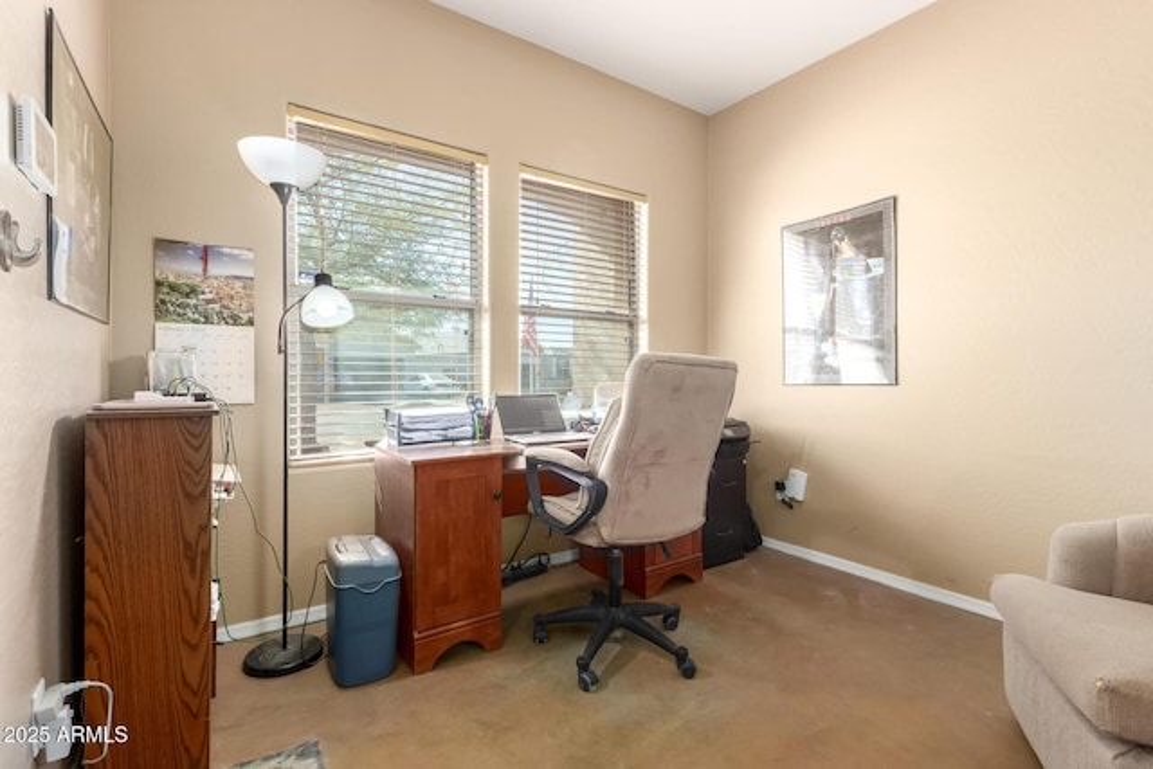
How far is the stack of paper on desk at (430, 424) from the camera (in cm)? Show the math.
Endpoints: (384, 428), (474, 423)
Real span: about 38.6 cm
Span in the image = sqrt((474 - 384)^2 + (428 - 423)^2) = 90 px
Focal length: about 520 px
Distance from the camera = focal length * real span / span in the image = 520 * 38.6 / 90 = 223.0 cm
